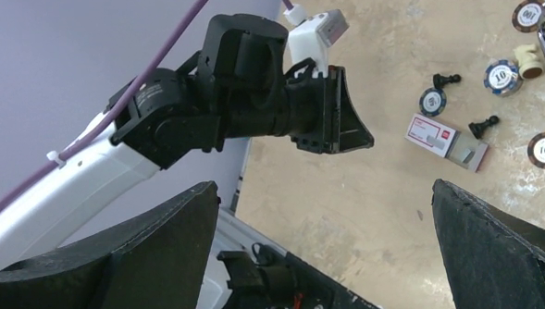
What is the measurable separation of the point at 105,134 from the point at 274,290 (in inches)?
14.81

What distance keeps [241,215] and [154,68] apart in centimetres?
50.3

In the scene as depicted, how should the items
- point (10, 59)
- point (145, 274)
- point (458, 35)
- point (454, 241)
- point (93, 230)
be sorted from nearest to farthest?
point (145, 274) → point (454, 241) → point (458, 35) → point (10, 59) → point (93, 230)

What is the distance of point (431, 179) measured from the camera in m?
0.496

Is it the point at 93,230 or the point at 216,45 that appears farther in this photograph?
the point at 93,230

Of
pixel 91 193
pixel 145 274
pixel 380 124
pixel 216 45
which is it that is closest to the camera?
pixel 145 274

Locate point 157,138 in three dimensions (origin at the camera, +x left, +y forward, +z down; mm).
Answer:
(97, 361, -14)

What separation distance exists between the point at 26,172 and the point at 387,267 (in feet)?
1.944

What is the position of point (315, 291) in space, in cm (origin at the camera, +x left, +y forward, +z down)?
(-6.9, 63.0, 21.4)

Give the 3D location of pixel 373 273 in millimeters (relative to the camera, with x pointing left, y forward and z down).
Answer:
(-142, 556, 167)

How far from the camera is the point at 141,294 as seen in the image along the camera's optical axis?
3.82 inches

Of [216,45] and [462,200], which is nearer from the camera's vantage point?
[462,200]

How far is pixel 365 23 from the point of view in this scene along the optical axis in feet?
2.057

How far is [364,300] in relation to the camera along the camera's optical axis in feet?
1.841

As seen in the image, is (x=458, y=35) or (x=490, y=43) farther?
(x=458, y=35)

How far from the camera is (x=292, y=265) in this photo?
68.8cm

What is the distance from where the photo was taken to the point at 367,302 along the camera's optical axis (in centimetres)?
55.5

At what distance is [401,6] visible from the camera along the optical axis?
0.570 m

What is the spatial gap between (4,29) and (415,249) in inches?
26.81

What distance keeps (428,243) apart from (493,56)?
0.798 feet

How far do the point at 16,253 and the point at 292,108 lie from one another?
28.4 centimetres

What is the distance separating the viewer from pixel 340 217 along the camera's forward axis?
2.039 ft

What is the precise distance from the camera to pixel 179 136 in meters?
0.367
